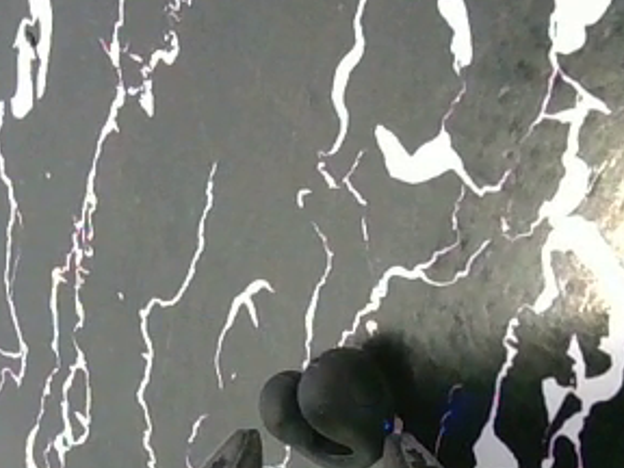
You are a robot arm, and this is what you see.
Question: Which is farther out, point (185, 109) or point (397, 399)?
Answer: point (185, 109)

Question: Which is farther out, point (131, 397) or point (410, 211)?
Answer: point (131, 397)

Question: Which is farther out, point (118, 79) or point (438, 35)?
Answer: point (118, 79)

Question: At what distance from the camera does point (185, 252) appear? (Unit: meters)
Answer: 0.179 meters

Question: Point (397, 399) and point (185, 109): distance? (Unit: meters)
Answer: 0.072 meters

